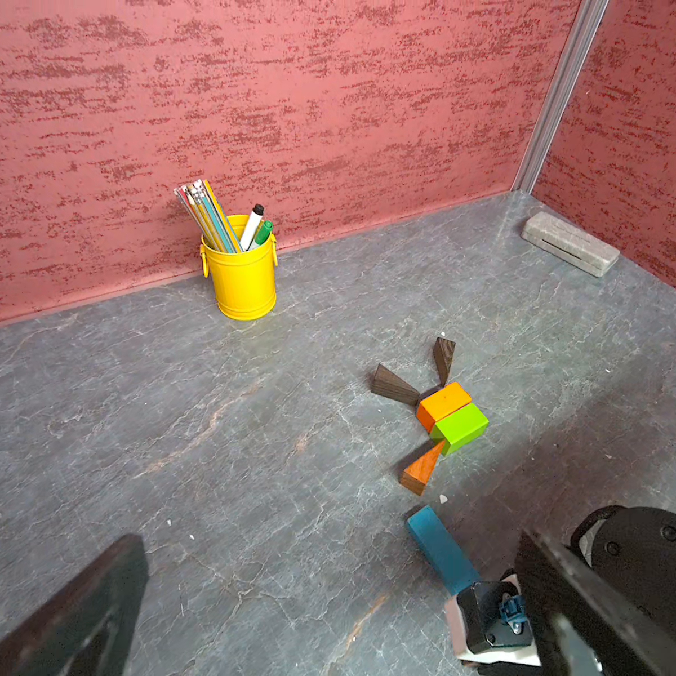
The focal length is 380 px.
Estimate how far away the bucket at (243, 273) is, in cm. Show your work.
Actual size: about 8.7 cm
Opposite edges: (212, 280), (274, 276)
Size in pixels = sqrt((274 - 212)^2 + (280 - 276)^2) = 62 px
Distance = focal length * actual size / size in pixels = 380 * 8.7 / 62 = 53.3 cm
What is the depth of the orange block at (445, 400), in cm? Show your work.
Actual size: about 6.7 cm
Opposite edges: (419, 420), (462, 389)
Size in pixels = sqrt((462 - 419)^2 + (420 - 389)^2) = 53 px
Distance = focal length * actual size / size in pixels = 380 * 6.7 / 53 = 48.0 cm
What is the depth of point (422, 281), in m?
0.660
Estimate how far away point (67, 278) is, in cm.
58.5
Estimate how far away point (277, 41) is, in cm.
50.9
